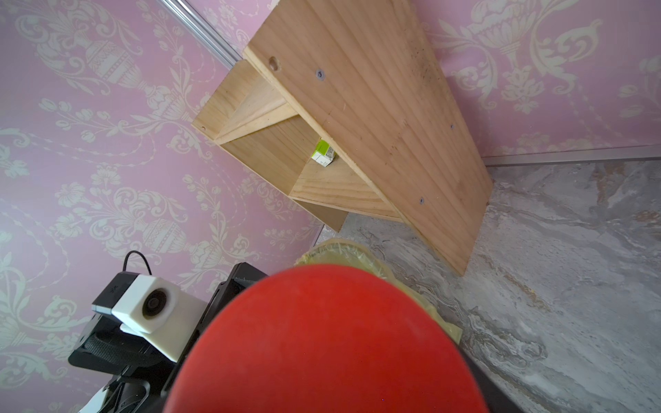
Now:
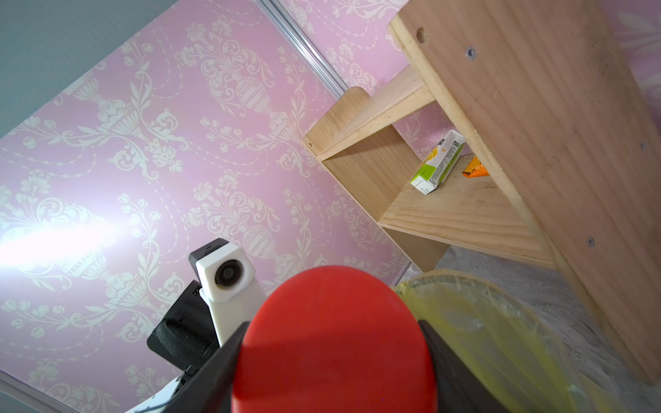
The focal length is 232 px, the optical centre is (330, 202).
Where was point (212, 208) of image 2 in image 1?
[92, 212]
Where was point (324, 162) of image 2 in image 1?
[223, 145]
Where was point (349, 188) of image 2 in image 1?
[254, 167]
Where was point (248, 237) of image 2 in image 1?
[150, 234]
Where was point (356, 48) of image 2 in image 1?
[238, 13]
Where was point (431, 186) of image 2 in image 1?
[328, 159]
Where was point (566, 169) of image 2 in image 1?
[402, 154]
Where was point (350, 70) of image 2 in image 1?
[237, 36]
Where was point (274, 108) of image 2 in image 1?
[150, 81]
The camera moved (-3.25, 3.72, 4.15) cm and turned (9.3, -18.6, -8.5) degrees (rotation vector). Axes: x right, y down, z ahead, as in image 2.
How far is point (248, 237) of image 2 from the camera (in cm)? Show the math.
Same point in image 1: (150, 234)
Lens distortion: small
Corrected for the turn = (150, 234) rotated by (-9.3, 18.6, 8.5) degrees = (242, 246)
Shift in y = 246 − 237 = 9 px, too small to triangulate
Depth by eye ≈ 66.3 cm
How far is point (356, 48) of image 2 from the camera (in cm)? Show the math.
Same point in image 1: (238, 13)
Lens distortion: small, but non-square pixels can throw off triangulation
Depth by eye ≈ 59.1 cm
